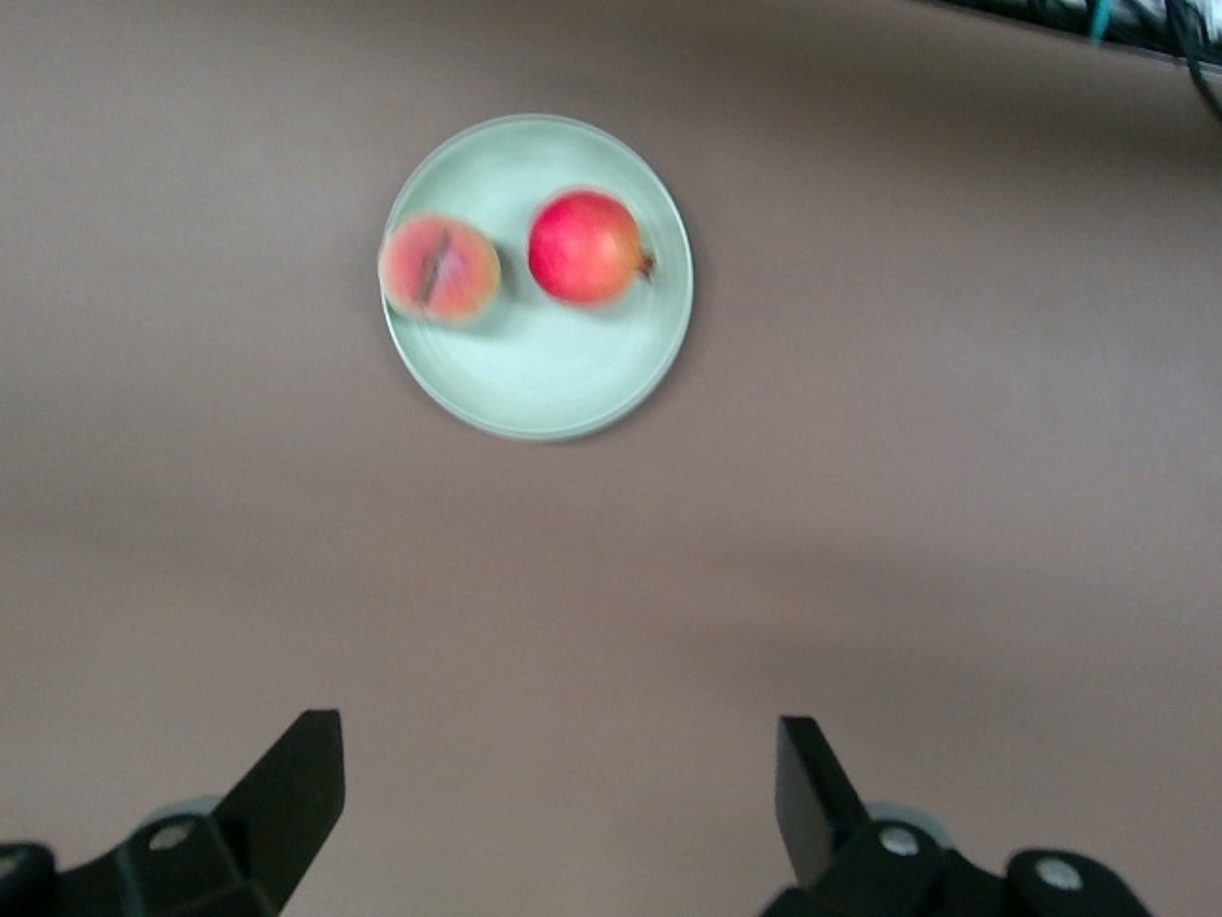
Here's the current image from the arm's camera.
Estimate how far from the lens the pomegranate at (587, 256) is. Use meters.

0.476 m

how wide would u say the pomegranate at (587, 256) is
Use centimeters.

7.7 cm

